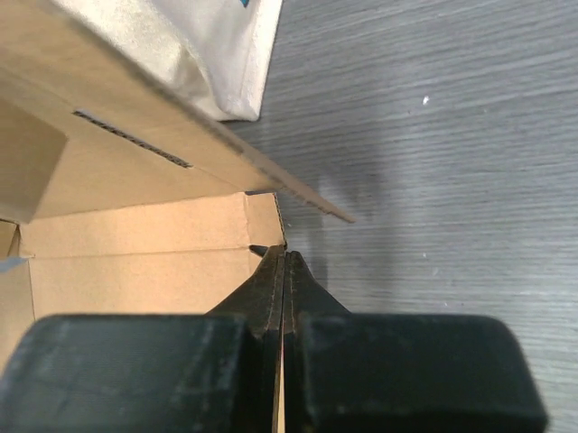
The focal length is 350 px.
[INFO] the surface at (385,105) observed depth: 0.173 metres
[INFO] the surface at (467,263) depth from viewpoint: 0.156 metres
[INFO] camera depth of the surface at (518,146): 0.150 metres
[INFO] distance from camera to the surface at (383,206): 0.172 metres
